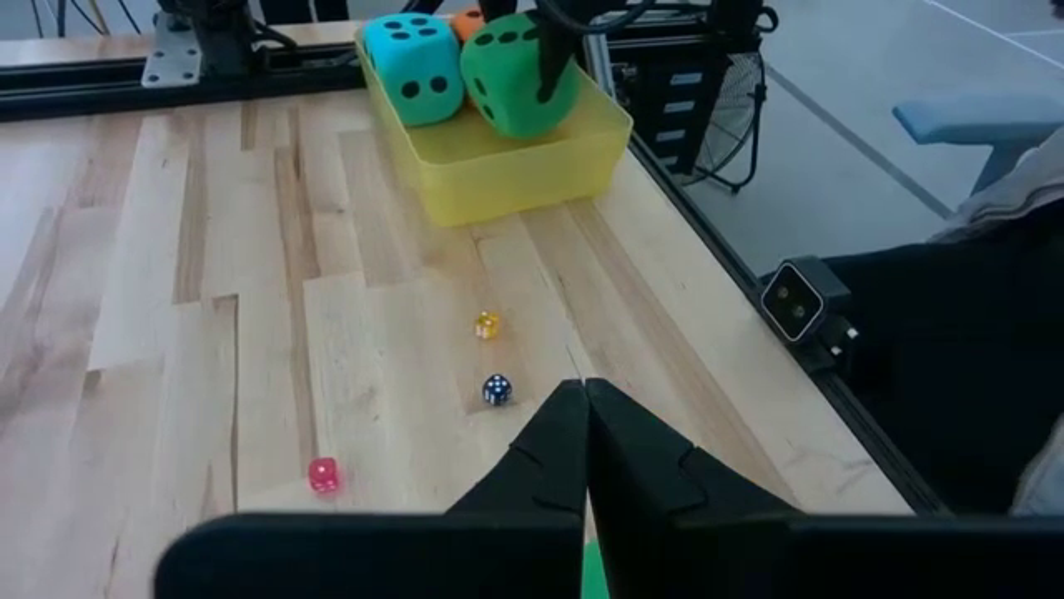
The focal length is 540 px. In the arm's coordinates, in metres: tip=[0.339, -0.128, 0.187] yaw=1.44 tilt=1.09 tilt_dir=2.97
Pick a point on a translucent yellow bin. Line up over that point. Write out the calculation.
Translucent yellow bin: pixel (482, 175)
Going straight down, the gripper lands: below the picture
Gap right in the picture ≈ -0.042 m
Gap up in the picture ≈ 0.297 m
Picture right, in the arm's axes = (cos(yaw), sin(yaw)) = (cos(1.44), sin(1.44)) = (0.130, 0.991)
Picture up, in the arm's axes = (-sin(yaw), cos(yaw)) = (-0.991, 0.130)
Move = gap right × picture right + gap up × picture up = -0.042 × (0.130, 0.991) + 0.297 × (-0.991, 0.130) = (-0.300, -0.003) m
New position = tip + move = (0.339, -0.128) + (-0.300, -0.003) = (0.039, -0.131) m
Distance to move = √((-0.300)² + (-0.003)²) = 0.300 m
Lined up to begin with (within 0.02 m)? 0.300 ≥ 0.02, so no
